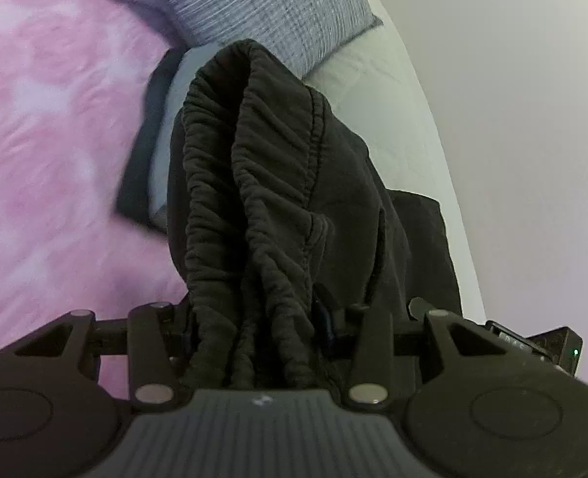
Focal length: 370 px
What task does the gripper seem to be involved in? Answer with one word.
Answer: Folding
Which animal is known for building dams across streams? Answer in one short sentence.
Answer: Beavers are known for building dams across streams.
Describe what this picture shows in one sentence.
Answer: A black gripper is up against a dark, bunched-up piece of clothing, with a pink mottled surface on the left and a pale wall on the right.
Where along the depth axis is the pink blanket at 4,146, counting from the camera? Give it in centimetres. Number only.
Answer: 28.2
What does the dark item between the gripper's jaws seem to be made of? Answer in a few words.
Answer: Soft, dark fabric
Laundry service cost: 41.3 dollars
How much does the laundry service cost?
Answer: The laundry service costs 41.3 dollars.
